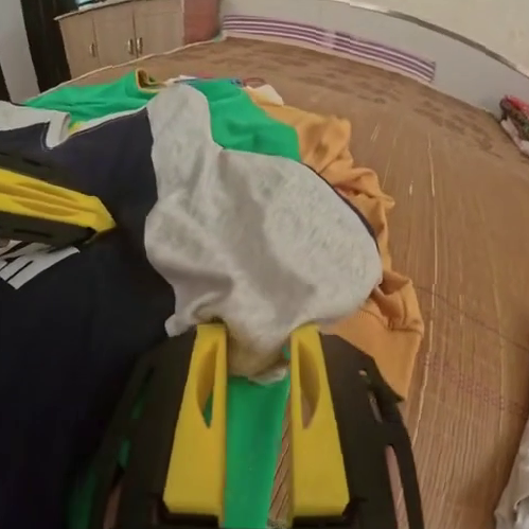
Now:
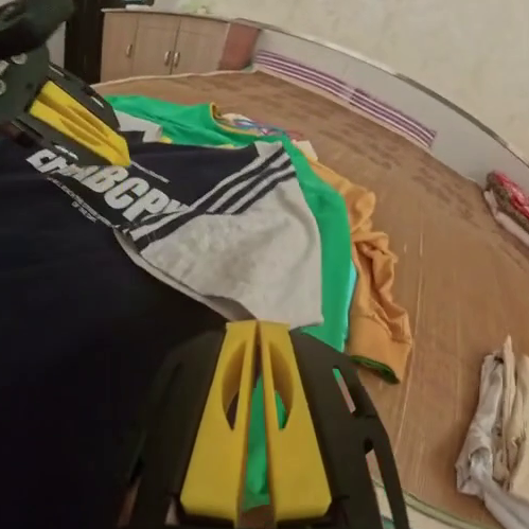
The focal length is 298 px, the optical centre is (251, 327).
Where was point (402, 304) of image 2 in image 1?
[405, 269]
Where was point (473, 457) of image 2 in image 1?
[521, 507]
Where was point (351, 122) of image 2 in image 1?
[336, 66]
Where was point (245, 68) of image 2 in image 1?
[213, 37]
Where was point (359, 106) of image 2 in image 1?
[345, 50]
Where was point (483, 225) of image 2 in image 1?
[507, 155]
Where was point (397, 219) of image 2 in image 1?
[397, 154]
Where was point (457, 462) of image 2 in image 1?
[497, 509]
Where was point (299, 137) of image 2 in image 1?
[258, 83]
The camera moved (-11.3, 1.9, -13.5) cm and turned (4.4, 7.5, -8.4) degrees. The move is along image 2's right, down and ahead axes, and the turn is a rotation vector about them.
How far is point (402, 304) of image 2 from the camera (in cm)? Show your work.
In image 1: (405, 269)
Lens distortion: too large to triangulate
Depth by eye ~ 48.7 cm
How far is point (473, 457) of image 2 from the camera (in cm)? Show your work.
In image 1: (521, 507)
Lens distortion: too large to triangulate
Depth by eye ~ 30.2 cm
